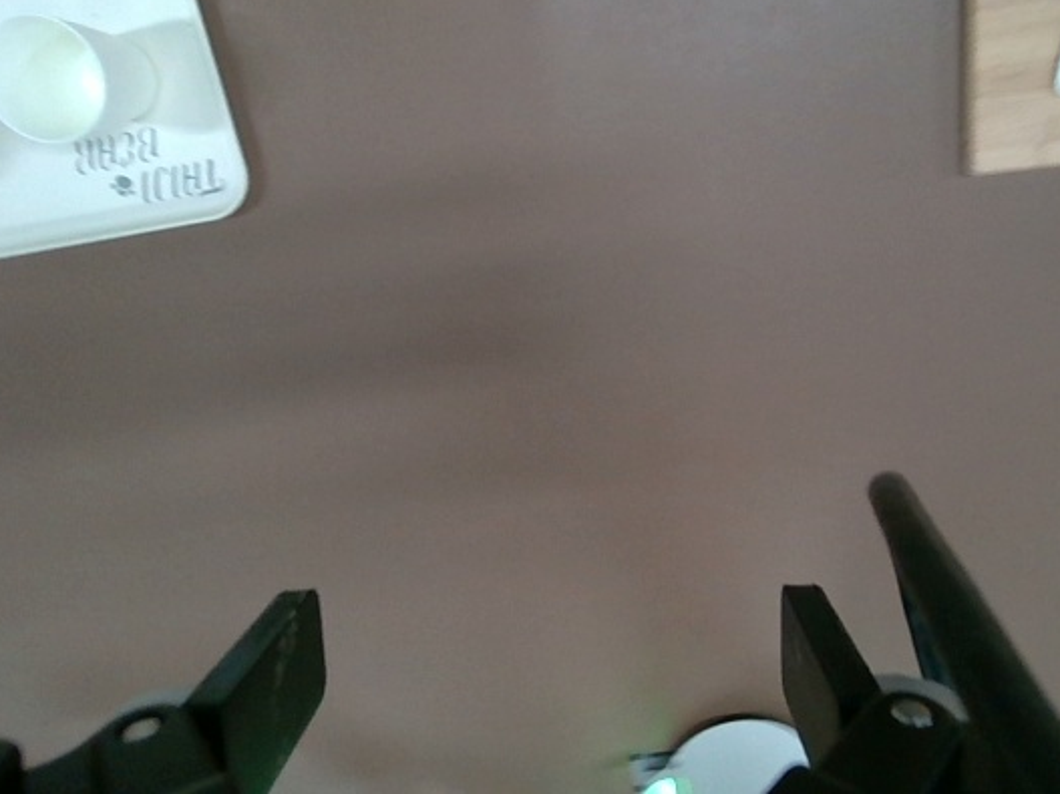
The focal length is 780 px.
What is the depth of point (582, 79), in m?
0.552
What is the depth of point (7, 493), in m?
0.646
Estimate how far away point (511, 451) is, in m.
0.635
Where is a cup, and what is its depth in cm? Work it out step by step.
Pixel: (63, 81)
Opposite edges: (65, 21), (65, 141)
Span in the image = 141 - 21 = 120 px
True span ≈ 7.9 cm
Depth = focal length * true span / span in the image = 780 * 7.9 / 120 = 51.4 cm
